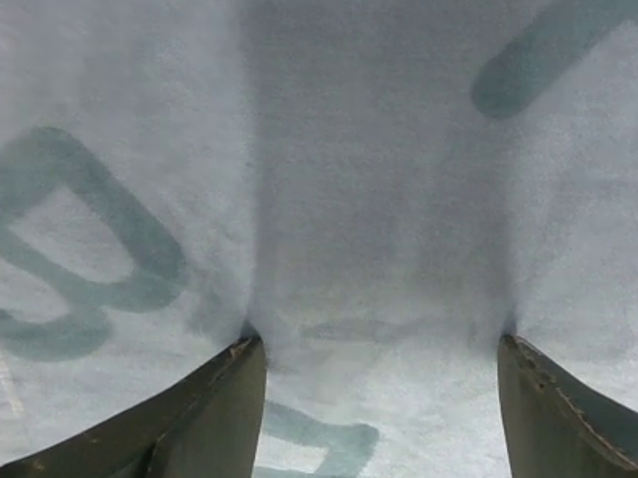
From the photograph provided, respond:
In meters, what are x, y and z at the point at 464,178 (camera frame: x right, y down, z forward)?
(0.026, -0.011, 0.113)

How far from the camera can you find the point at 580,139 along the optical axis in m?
0.106

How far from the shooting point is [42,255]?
13.0cm

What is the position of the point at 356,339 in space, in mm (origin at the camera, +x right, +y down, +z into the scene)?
(8, 23, 140)

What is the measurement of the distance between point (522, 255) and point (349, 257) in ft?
0.113

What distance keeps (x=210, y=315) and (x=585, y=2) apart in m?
0.094

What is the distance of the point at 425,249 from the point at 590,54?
46mm

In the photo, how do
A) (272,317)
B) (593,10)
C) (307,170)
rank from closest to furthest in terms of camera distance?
(593,10)
(307,170)
(272,317)

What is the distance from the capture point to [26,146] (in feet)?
0.376

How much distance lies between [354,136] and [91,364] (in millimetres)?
86

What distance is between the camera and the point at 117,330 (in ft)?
0.468

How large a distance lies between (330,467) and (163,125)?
0.106 m

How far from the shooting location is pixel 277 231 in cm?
12.3

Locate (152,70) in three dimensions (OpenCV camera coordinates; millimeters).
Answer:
(-26, -27, 105)

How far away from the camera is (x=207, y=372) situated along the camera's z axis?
119mm

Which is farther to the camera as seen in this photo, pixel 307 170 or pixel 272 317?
pixel 272 317

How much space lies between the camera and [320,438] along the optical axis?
0.537ft

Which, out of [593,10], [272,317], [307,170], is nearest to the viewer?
[593,10]

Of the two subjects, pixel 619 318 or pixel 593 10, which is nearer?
pixel 593 10

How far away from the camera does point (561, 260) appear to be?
0.123 metres

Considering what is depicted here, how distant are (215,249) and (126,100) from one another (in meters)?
0.033

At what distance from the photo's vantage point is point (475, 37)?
9.7 cm

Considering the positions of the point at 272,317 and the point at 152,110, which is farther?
the point at 272,317
